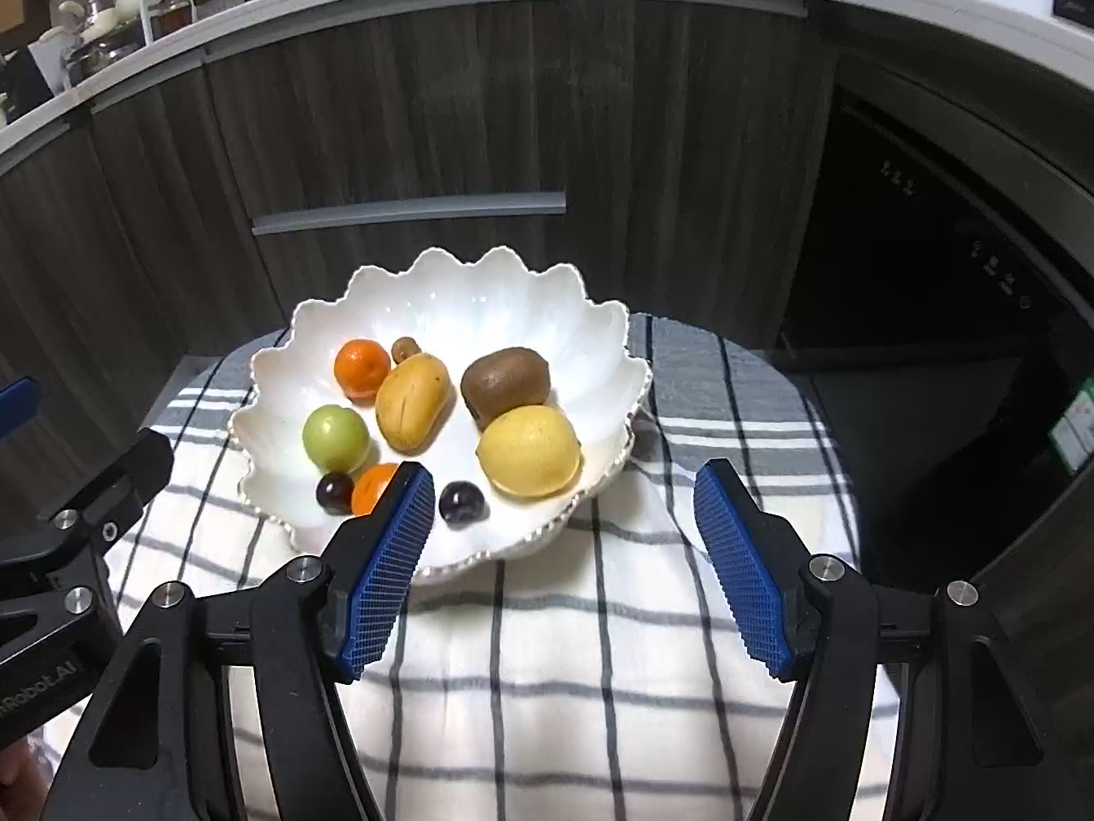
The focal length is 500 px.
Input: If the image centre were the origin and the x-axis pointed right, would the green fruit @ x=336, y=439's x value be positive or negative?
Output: negative
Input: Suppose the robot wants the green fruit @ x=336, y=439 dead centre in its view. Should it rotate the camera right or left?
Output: left
